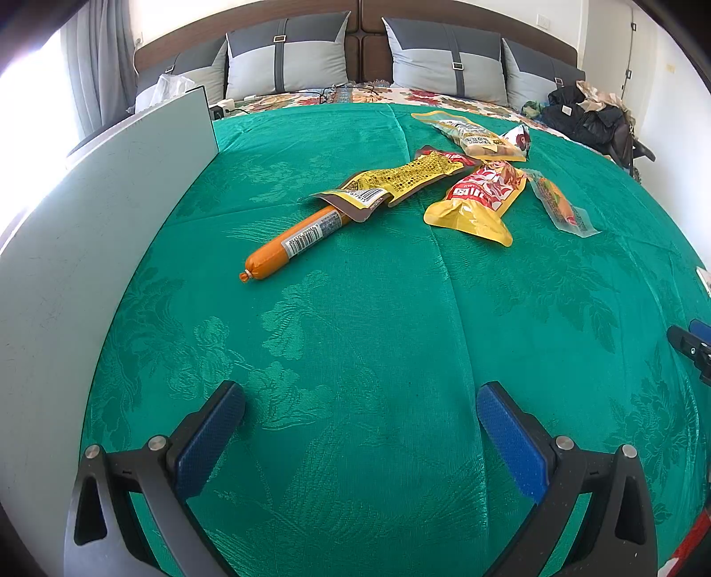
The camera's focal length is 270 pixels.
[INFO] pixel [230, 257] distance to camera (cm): 15.9
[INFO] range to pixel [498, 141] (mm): 248
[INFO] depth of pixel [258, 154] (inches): 10.3
